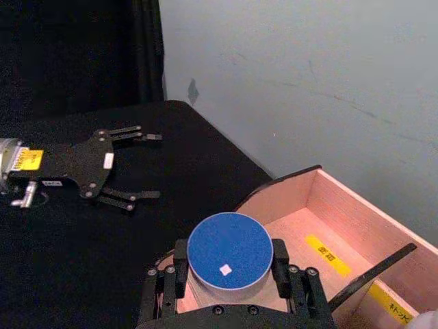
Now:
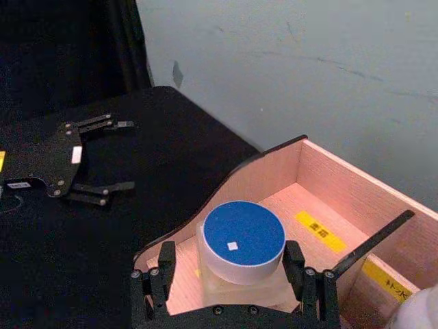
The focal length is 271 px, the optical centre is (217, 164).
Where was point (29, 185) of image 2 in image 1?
[61, 184]
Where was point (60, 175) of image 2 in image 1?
[92, 178]
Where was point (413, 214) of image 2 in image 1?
[416, 247]
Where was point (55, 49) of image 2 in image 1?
[79, 55]
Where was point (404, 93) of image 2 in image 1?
[411, 137]
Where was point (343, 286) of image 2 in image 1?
[348, 306]
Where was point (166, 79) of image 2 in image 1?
[181, 95]
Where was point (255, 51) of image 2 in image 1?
[274, 81]
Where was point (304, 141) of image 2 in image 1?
[318, 170]
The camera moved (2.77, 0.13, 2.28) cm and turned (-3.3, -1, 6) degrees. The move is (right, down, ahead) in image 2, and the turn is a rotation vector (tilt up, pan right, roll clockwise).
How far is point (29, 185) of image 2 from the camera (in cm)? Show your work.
Match in image 1: (61, 184)
Lens distortion: small
Corrected for the turn = (61, 184) rotated by (3.3, 1, -6) degrees = (70, 184)
Disparity in x = 70 − 29 = 41 px
Pixels from centre = 70 − 217 = -147 px
Depth = (focal length × move right − pixels from centre × move ahead) / disparity = (271 × 2.77 − (-147) × 2.28) / 41 = (750.67 − (-335.16)) / 41 = 1085.83 / 41 = 26.5 cm
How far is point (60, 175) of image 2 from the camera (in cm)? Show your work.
Match in image 1: (92, 178)
Lens distortion: small
Corrected for the turn = (92, 178) rotated by (3.3, 1, -6) degrees = (99, 175)
Disparity in x = 99 − 60 = 39 px
Pixels from centre = 99 − 217 = -118 px
Depth = (focal length × move right − pixels from centre × move ahead) / disparity = (271 × 2.77 − (-118) × 2.28) / 39 = (750.67 − (-269.04)) / 39 = 1019.71 / 39 = 26.1 cm
